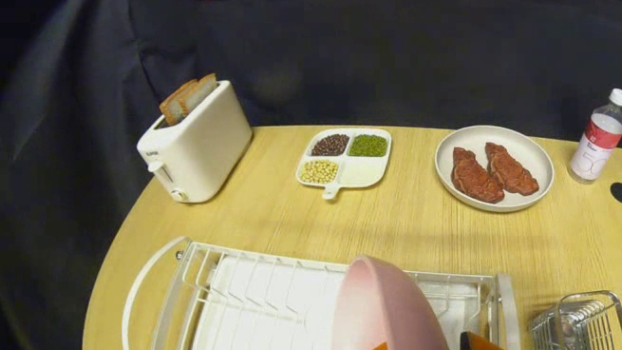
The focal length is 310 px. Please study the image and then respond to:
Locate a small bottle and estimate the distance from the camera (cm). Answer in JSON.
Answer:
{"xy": [599, 136], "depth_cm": 28.9}

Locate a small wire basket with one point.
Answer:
(583, 331)

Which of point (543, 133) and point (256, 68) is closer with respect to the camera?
point (543, 133)

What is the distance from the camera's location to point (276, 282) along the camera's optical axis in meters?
0.377

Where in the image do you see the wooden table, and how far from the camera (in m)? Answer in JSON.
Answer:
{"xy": [425, 225], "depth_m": 0.379}

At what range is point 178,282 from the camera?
13.98 inches

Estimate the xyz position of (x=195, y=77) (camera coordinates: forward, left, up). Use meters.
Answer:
(0.789, 0.349, 0.304)

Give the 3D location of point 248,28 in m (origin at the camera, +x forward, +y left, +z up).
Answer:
(0.600, 0.170, 0.356)

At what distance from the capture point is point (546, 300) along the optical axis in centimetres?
24.7

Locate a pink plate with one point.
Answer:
(386, 331)

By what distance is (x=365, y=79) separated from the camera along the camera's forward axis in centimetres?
58.2

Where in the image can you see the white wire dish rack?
(246, 321)

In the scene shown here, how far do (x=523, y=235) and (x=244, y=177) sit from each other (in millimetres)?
465

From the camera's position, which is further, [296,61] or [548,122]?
[296,61]

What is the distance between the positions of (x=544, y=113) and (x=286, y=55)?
0.533 m

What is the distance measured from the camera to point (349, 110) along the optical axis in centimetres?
65.7

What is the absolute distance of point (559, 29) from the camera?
1.094 ft

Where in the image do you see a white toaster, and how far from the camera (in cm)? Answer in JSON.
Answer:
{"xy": [196, 141], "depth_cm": 48.2}

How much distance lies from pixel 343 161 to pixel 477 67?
0.298m

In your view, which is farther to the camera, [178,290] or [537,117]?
[537,117]

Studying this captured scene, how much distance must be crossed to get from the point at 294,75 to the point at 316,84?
55 mm

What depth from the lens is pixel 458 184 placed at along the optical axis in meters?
0.399

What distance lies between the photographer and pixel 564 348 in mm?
150
